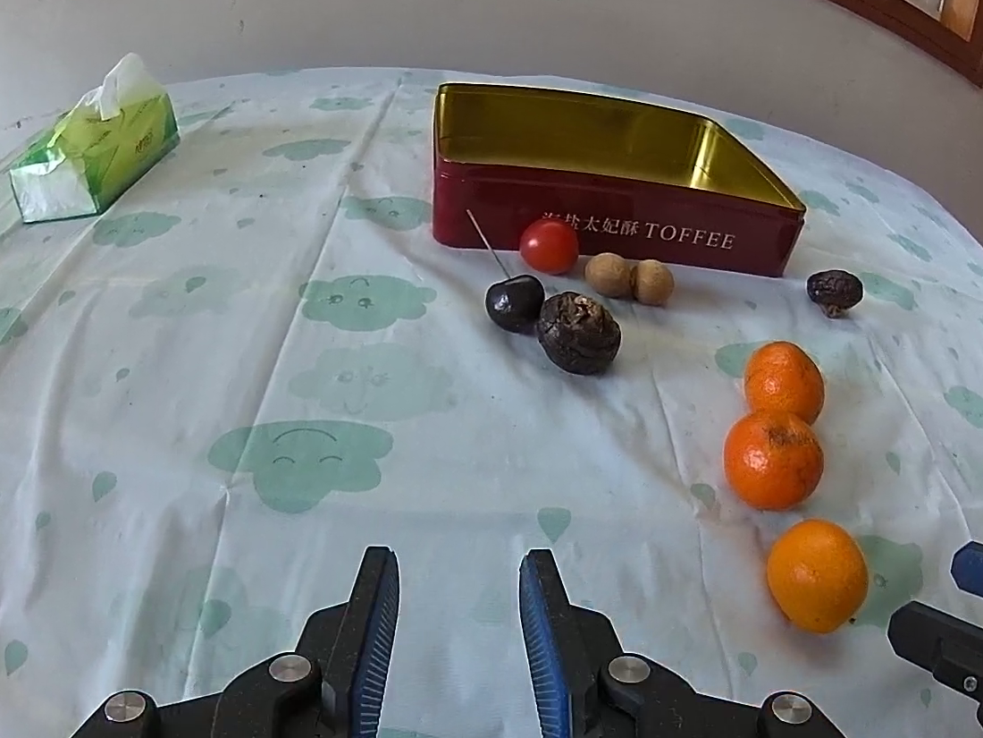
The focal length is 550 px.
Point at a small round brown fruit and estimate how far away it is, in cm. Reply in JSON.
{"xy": [578, 334], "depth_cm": 22.1}
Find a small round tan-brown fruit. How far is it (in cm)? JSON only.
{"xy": [609, 273], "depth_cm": 26.1}
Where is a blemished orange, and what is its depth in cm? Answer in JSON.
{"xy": [817, 575], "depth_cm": 14.8}
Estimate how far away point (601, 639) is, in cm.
8.8
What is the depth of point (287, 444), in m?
0.20
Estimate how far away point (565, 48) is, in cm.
62.7
